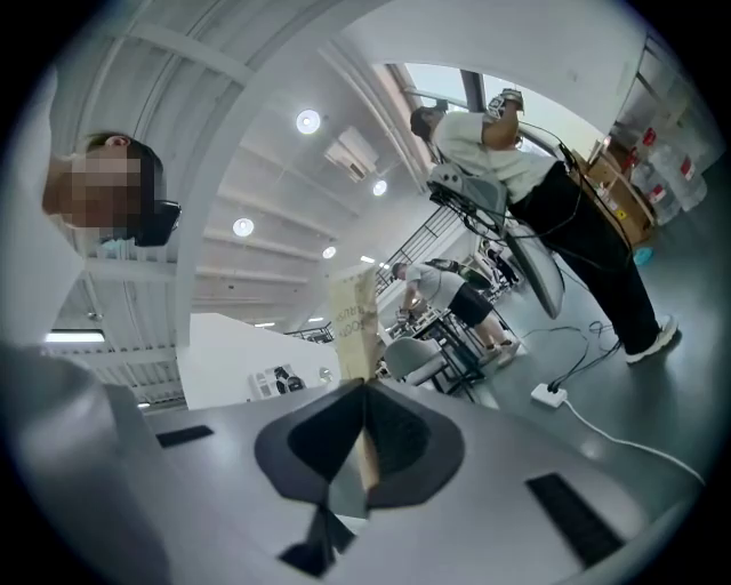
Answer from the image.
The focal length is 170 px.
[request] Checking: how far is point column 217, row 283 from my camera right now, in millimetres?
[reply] 5687 millimetres
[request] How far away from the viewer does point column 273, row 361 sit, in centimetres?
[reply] 382.8 centimetres
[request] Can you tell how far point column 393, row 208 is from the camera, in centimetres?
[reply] 690.6 centimetres
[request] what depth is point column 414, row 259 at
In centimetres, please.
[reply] 649.2 centimetres
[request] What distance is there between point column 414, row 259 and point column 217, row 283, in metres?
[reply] 8.021 metres
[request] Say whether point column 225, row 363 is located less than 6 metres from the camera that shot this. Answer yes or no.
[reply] yes
